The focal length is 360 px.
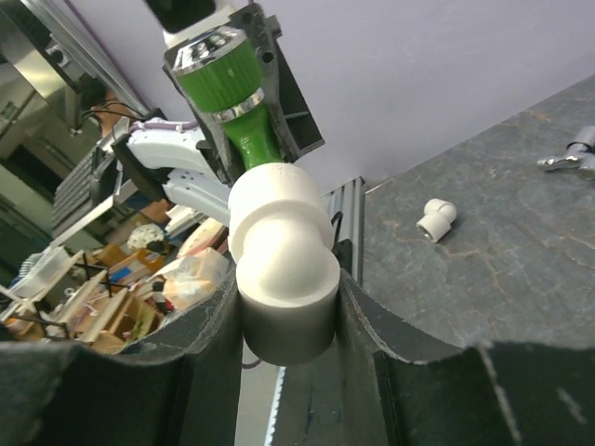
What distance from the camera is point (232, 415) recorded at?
10.3cm

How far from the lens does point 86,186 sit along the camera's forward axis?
0.769 m

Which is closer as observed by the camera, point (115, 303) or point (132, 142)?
point (132, 142)

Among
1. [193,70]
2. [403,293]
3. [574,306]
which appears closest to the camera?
[193,70]

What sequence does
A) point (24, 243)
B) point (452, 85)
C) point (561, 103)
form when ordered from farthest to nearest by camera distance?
1. point (24, 243)
2. point (452, 85)
3. point (561, 103)

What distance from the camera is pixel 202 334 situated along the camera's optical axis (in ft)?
0.270

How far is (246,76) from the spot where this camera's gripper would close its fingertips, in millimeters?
93

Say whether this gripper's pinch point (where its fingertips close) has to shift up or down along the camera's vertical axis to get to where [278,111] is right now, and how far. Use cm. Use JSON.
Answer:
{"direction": "up", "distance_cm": 7.9}

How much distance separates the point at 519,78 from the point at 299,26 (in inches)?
15.87

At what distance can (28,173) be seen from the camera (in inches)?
170.59

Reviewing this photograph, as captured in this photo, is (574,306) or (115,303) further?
(115,303)

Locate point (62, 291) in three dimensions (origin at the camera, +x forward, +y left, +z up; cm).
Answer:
(316.4, 204.8, -59.4)

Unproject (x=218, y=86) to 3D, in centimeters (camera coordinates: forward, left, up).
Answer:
(16.4, 3.5, 6.2)

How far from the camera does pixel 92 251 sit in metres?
4.725

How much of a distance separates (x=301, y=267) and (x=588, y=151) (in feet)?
1.617

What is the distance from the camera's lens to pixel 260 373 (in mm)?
557

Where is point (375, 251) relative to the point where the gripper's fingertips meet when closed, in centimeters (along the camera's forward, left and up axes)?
(44.4, -13.1, -2.4)

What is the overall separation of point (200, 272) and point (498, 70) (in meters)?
0.722

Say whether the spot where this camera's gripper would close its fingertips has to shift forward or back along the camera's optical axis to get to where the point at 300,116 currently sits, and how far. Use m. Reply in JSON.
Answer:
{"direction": "forward", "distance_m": 0.093}

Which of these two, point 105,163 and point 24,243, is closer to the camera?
point 105,163

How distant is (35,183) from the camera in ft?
14.378

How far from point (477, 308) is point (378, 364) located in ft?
1.290

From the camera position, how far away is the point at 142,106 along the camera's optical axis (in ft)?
2.555

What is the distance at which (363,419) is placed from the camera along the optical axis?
7.8 centimetres

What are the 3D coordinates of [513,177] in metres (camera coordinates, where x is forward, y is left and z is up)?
(0.508, -0.307, 0.065)

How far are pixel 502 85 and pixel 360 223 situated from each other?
0.359 m

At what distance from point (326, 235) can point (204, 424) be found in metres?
0.080
